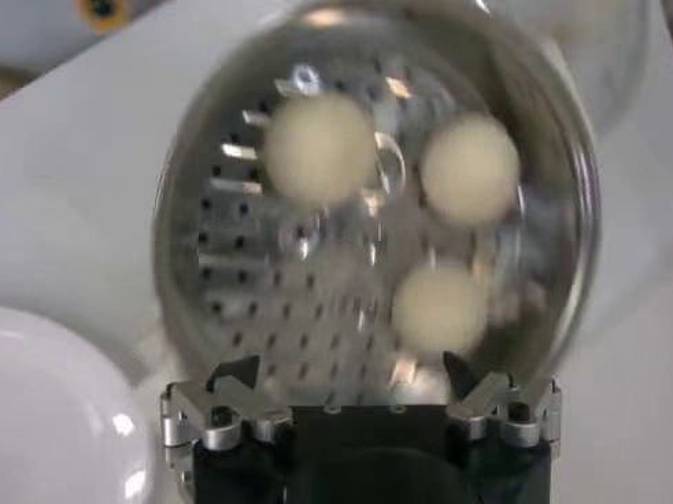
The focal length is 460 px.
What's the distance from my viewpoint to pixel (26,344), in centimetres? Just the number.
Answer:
39.6
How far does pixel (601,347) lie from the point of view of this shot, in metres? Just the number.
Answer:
0.584
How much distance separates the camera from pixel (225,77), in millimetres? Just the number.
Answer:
264
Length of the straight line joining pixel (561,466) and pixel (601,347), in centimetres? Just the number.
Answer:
17.7
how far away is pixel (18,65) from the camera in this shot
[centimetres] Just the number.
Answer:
76.7
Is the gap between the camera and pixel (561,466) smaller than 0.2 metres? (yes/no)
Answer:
No.
